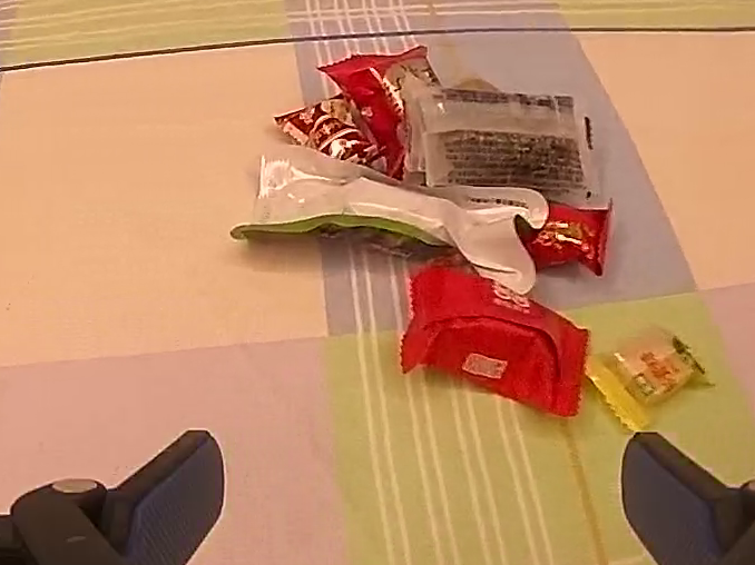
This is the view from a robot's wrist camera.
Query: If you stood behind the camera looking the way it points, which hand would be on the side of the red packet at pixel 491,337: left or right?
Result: right
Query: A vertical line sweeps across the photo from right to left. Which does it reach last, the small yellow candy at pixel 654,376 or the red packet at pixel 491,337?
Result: the red packet
